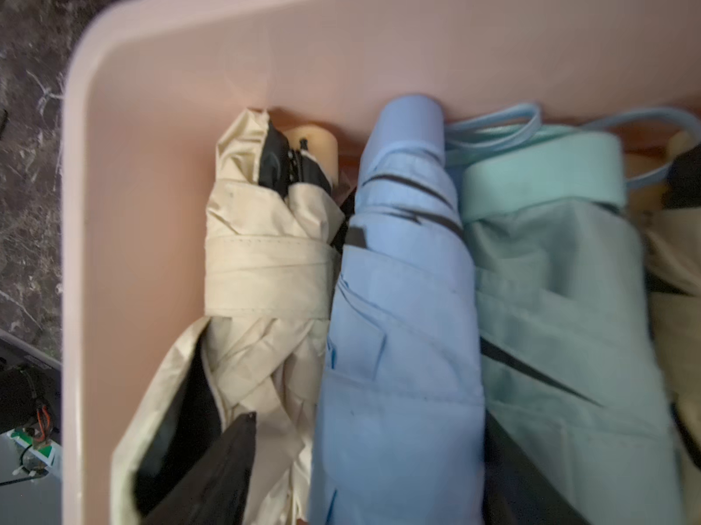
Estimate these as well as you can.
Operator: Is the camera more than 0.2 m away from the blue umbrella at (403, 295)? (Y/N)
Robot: N
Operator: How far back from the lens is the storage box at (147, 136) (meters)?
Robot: The storage box at (147, 136) is at a depth of 0.119 m.
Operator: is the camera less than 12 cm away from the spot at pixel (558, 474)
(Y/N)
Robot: Y
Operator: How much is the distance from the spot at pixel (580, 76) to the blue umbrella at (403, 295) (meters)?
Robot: As the crow flies, the spot at pixel (580, 76) to the blue umbrella at (403, 295) is 0.091 m.
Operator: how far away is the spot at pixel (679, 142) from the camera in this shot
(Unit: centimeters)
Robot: From the lens, the spot at pixel (679, 142) is about 10.9 cm away.
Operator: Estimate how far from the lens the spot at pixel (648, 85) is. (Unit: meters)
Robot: From the viewpoint of this photo, the spot at pixel (648, 85) is 0.099 m away.
